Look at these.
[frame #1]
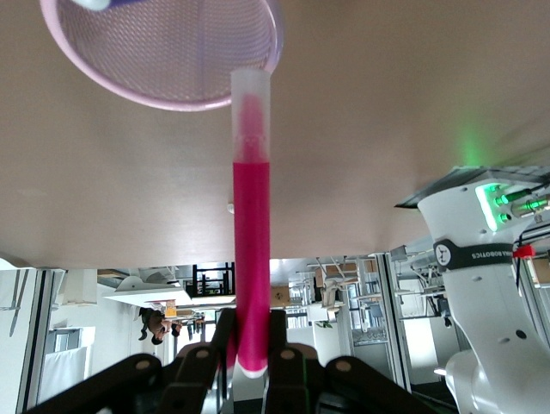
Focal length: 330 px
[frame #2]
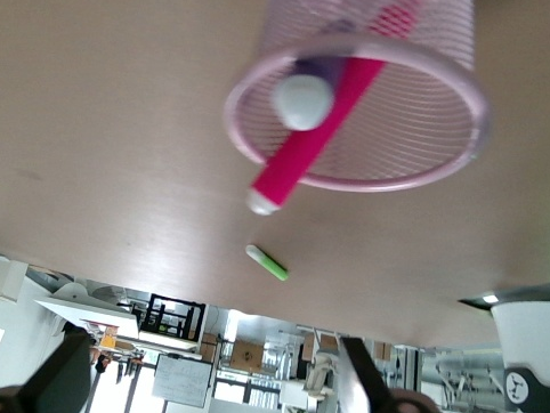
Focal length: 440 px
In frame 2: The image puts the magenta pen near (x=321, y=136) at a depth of 16.2 cm.
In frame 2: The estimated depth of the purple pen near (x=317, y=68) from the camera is 13.9 cm.
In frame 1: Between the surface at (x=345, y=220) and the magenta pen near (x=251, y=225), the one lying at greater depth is the surface at (x=345, y=220).
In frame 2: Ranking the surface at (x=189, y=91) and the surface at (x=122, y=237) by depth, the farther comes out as the surface at (x=122, y=237).
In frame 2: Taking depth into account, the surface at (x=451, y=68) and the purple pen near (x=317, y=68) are 3.9 cm apart.
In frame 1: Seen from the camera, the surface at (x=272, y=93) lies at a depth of 31.5 cm.
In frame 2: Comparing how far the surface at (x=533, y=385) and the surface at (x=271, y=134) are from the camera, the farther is the surface at (x=533, y=385).
